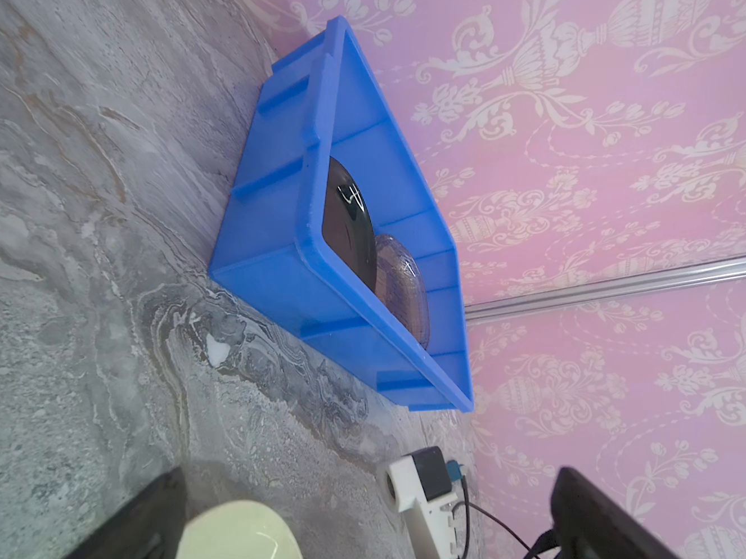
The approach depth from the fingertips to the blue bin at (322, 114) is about 8 inches.
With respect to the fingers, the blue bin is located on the left.
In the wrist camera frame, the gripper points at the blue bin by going up.
